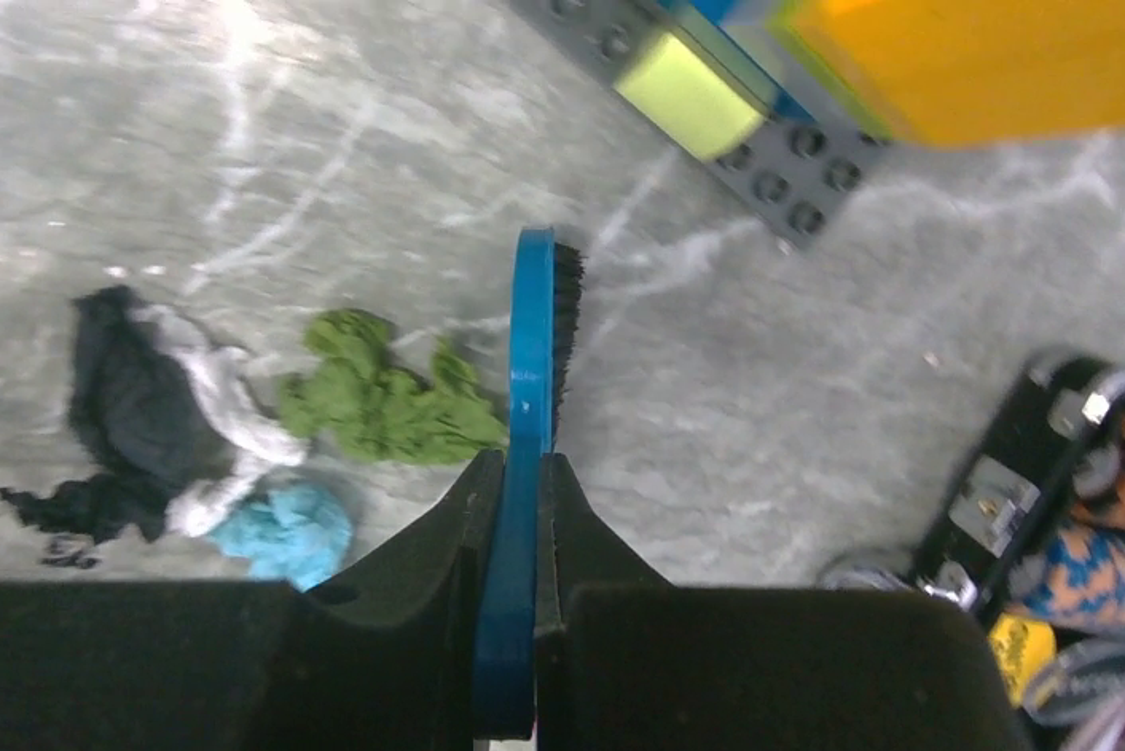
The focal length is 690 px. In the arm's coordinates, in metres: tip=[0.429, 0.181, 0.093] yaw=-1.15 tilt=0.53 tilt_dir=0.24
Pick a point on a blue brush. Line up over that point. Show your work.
Blue brush: at (504, 686)
Spot straight below the gripper: (521, 466)
Error right in the image ≈ -0.006 m
Error up in the image ≈ 0.002 m
Image right, in the arm's axes = (cos(yaw), sin(yaw)) = (cos(-1.15), sin(-1.15)) = (0.408, -0.913)
Image up, in the arm's axes = (-sin(yaw), cos(yaw)) = (0.913, 0.408)
Move = error right × image right + error up × image up = -0.006 × (0.408, -0.913) + 0.002 × (0.913, 0.408) = (-0.001, 0.006) m
New position = tip + move = (0.429, 0.181) + (-0.001, 0.006) = (0.428, 0.187) m
Length of the move = √((-0.001)² + 0.006²) = 0.006 m
Lined up to begin with (within 0.02 m)? 0.006 < 0.02, so yes
